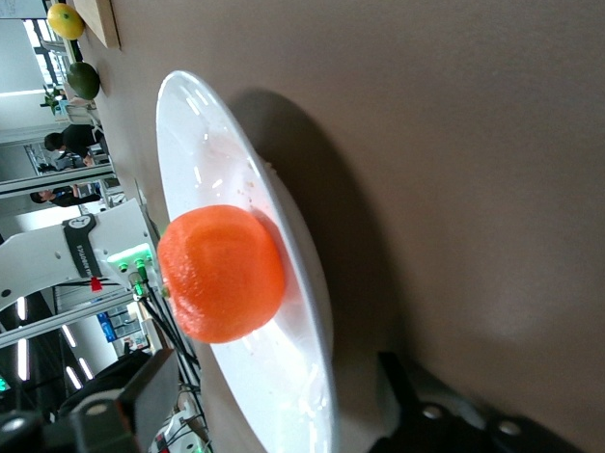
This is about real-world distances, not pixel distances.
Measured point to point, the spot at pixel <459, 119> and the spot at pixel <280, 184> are 8 centimetres apart.
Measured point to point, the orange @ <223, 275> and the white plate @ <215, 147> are 8 centimetres apart.
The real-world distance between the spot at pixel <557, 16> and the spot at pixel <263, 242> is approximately 14 centimetres.
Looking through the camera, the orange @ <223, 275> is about 17 centimetres away.
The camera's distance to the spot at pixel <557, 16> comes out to 7 centimetres.
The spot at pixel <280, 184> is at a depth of 16 centimetres.
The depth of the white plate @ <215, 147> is 22 centimetres.
